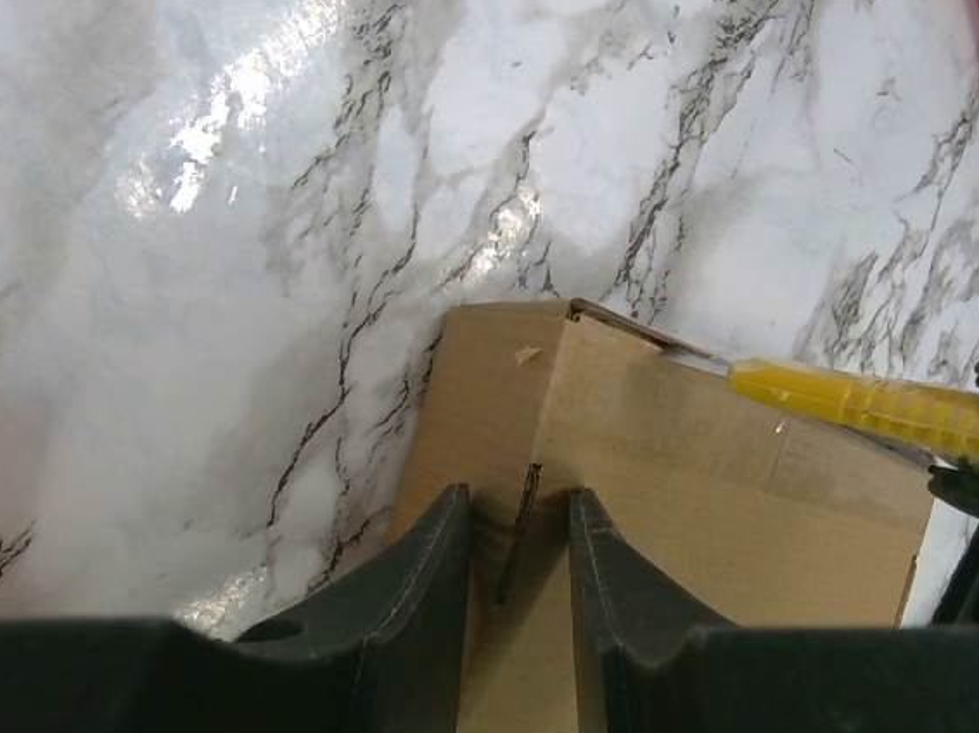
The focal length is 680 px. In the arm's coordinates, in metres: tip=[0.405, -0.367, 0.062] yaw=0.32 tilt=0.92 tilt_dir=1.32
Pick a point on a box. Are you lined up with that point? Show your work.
Box: pixel (782, 519)
Where the gripper would land if lowered vertically: (518, 501)
Gap right in the picture ≈ 0.080 m
Gap up in the picture ≈ -0.015 m
Picture right, in the arm's axes = (cos(yaw), sin(yaw)) = (cos(0.32), sin(0.32)) = (0.949, 0.315)
Picture up, in the arm's axes = (-sin(yaw), cos(yaw)) = (-0.315, 0.949)
Move = gap right · picture right + gap up · picture up = 0.080 · (0.949, 0.315) + (-0.015) · (-0.315, 0.949) = (0.081, 0.011) m
Goal = tip + move = (0.405, -0.367) + (0.081, 0.011) = (0.486, -0.356) m
Distance to move = √(0.081² + 0.011²) = 0.082 m
Lined up (within 0.02 m)? 0.082 ≥ 0.02, so no
